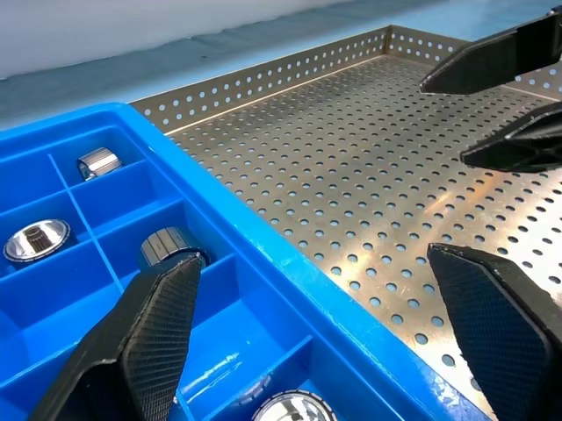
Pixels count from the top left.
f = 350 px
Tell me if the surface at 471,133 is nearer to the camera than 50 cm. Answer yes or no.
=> Yes.
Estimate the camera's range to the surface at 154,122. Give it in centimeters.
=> 34.2 cm.
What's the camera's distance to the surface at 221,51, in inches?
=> 20.7 in.
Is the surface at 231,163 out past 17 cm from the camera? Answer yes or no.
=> Yes.
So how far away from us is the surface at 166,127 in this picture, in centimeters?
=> 35.2 cm.
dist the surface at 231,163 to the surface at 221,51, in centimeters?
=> 31.1 cm.
